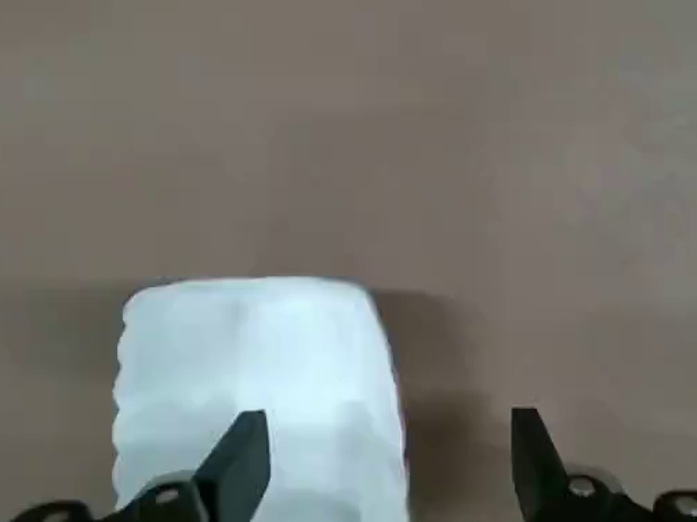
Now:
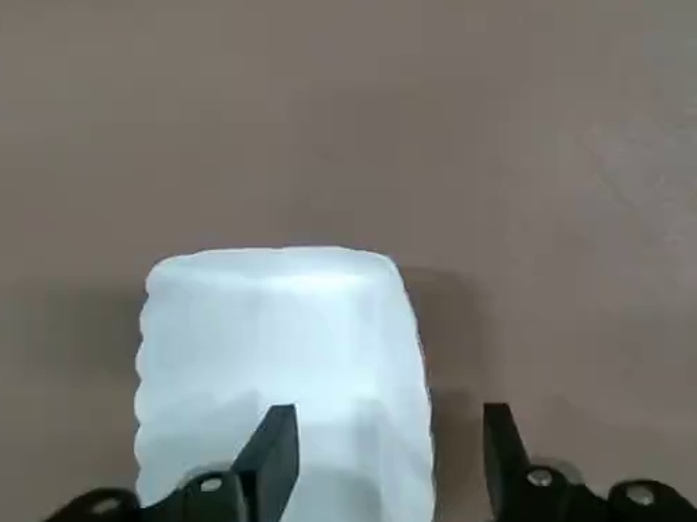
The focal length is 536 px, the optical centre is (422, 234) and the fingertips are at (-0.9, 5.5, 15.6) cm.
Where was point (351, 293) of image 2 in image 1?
[325, 316]
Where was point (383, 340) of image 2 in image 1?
[356, 356]
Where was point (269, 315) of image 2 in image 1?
[245, 333]
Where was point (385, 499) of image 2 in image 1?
[364, 500]
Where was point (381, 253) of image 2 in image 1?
[356, 281]
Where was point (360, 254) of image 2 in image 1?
[335, 284]
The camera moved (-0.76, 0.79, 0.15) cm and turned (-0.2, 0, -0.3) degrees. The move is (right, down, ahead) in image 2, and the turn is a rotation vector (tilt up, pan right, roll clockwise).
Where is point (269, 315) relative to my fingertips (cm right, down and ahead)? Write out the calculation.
In image 1: (245, 333)
Lens distortion: small
With the camera's turn undone = (245, 333) rotated by (0.2, 0, 0.3) degrees = (245, 330)
Disparity in x = 245 - 269 = -24 px
Pixels from centre = 245 - 422 = -177 px
Depth = (focal length * move right - pixels from centre * move ahead) / disparity = (536 * (-0.76) - (-177) * 0.15) / (-24) = (-407.36 - (-26.55)) / (-24) = -380.81 / (-24) = 15.9 cm
Right of the camera = (x - centre x) * depth / focal length = (269 - 422) * 15.9 / 536 = -4.5 cm
Down from the camera = (y - centre y) * depth / focal length = (315 - 234) * 15.9 / 536 = 2.4 cm
Offset = (right, down, depth) - fingertips = (-4.5, 2.4, 15.9) - (-0.9, 5.5, 15.6) = (-3.6, -3.1, 0.3) cm
If I closed now, would that point be between the fingertips? no
